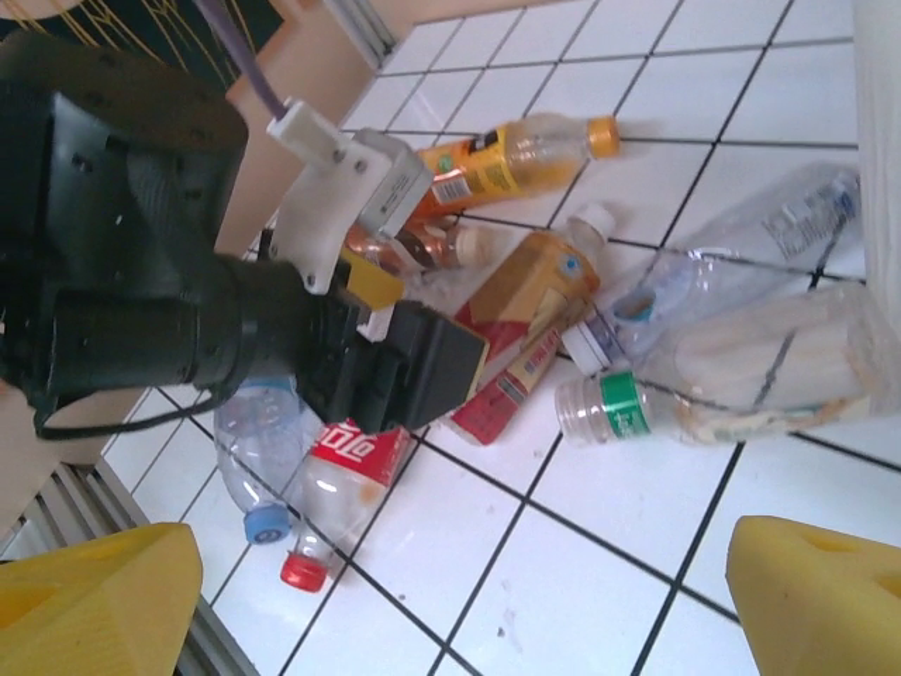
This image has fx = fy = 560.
Which would a vertical shutter slit moving right-to-left across the frame expose first, the white cap at (x=580, y=344) or the red-labelled plastic bottle at (x=348, y=471)? -> the white cap
If a push sent the white cap at (x=580, y=344) sliding away from the red-labelled plastic bottle at (x=348, y=471), which direction would it head from the camera's viewpoint, left or right? -> right
